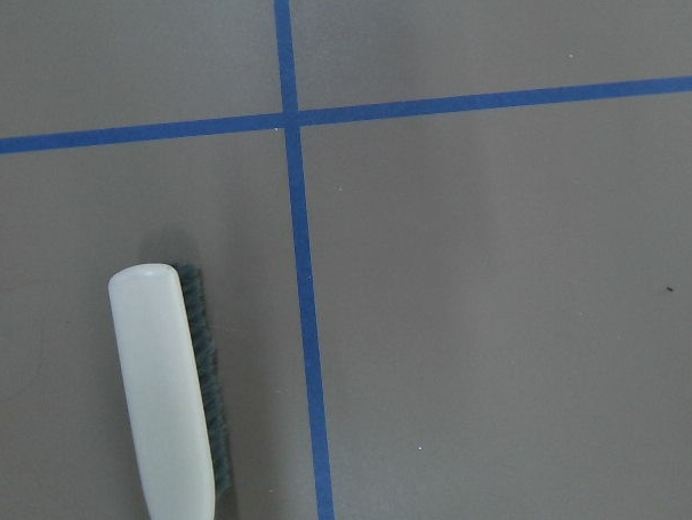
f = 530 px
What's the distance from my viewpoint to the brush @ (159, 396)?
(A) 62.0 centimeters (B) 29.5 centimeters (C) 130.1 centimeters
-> (B)
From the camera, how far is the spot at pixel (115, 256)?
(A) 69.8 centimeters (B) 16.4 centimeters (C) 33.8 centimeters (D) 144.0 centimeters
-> (C)
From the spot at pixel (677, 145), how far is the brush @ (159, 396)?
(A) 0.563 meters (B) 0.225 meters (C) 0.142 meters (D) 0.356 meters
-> (D)
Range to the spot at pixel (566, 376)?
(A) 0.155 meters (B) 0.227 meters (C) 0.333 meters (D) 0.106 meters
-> (C)
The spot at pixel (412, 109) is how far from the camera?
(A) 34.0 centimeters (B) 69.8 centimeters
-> (A)
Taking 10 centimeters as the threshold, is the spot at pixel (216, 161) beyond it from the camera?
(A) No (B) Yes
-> (B)
